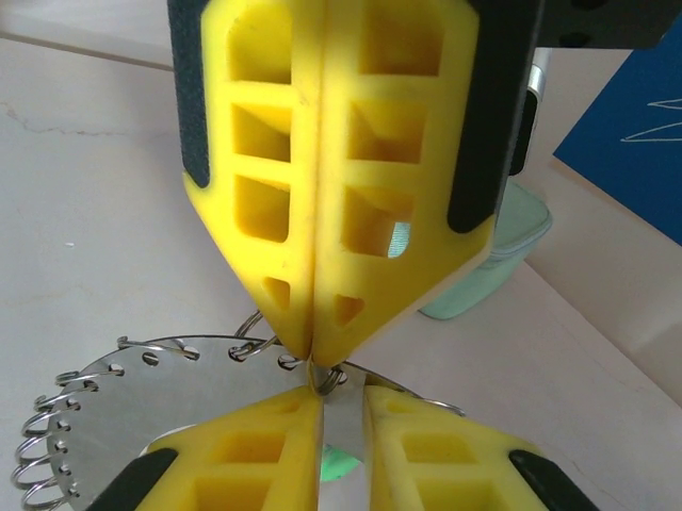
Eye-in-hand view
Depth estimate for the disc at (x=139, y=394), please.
roughly 10.1 cm
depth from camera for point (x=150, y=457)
roughly 6.2 cm
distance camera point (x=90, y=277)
roughly 28.4 cm
